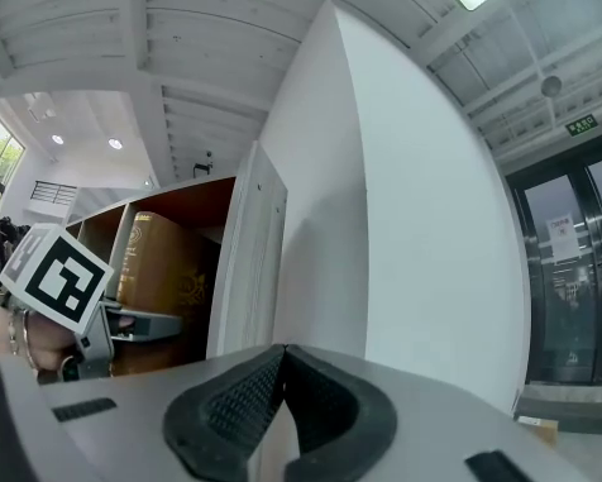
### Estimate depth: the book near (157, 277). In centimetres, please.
19.7 centimetres

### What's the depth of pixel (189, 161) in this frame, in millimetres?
2405 millimetres

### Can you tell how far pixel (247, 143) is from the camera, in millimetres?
2146 millimetres

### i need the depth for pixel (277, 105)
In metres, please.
1.184 metres

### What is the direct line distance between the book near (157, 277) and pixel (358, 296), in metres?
0.240 metres

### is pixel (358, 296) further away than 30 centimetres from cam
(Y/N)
N

